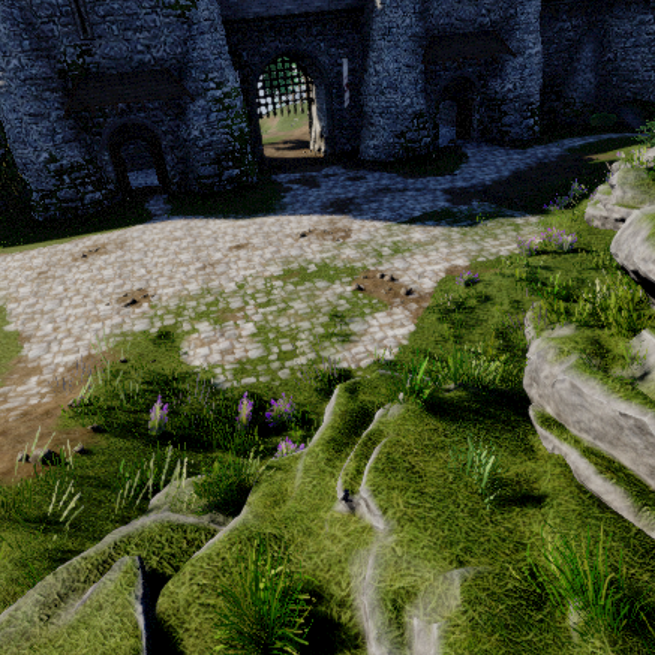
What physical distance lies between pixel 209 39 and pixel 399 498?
25.5 metres

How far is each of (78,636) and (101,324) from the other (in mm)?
10895

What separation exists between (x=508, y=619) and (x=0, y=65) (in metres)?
27.3

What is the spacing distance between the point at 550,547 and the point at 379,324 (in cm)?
854

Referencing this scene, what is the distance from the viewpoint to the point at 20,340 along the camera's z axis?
1353 cm

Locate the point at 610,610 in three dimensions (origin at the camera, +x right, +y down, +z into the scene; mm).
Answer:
(2067, 2054, 3755)

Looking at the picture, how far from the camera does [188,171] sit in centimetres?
2622

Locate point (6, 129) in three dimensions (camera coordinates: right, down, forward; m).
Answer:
(-15.52, -9.60, 22.02)

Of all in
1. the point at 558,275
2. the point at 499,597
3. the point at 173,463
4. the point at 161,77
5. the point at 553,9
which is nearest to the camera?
the point at 499,597

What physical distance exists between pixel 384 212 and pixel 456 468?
16031mm

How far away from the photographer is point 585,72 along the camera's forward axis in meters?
32.3

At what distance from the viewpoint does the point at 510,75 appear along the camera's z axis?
29.3m

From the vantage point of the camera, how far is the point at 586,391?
5369 millimetres

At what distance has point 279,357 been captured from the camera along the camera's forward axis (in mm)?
11946

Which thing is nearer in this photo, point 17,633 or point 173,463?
point 17,633

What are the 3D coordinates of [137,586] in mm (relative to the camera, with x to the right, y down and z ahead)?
(-1837, 2471, 4753)

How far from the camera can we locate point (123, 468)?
8.13 meters

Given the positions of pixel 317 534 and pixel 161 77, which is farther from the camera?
pixel 161 77

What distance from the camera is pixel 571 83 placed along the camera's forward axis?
32.8 metres

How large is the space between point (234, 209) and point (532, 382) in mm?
19361

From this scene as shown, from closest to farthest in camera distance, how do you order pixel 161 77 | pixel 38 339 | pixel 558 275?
1. pixel 558 275
2. pixel 38 339
3. pixel 161 77

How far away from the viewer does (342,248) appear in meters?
17.3

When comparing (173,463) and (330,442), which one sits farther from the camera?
(173,463)
